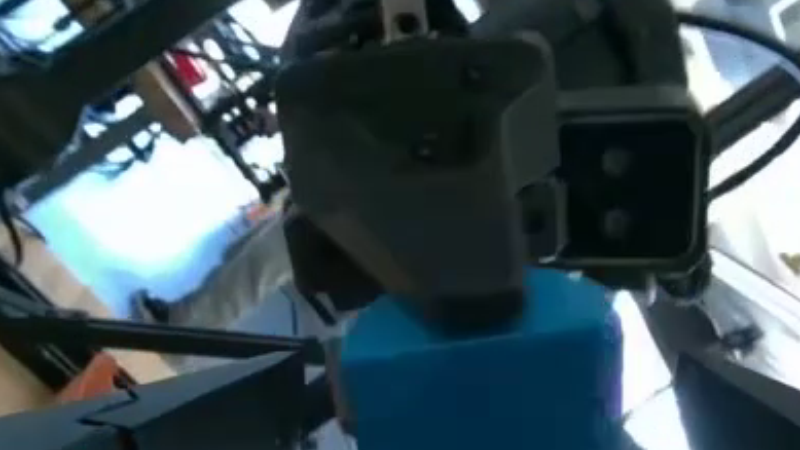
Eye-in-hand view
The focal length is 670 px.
[INFO] the blue block lateral displacement: Left: 0.2 centimetres
